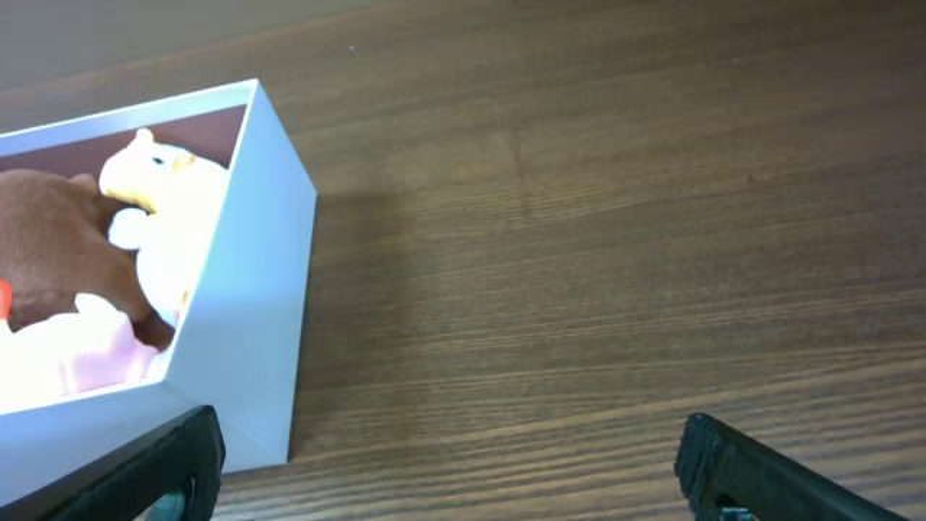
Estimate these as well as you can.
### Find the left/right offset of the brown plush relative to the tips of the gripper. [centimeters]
Left by 20.4cm

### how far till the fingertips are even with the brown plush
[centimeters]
~14.3cm

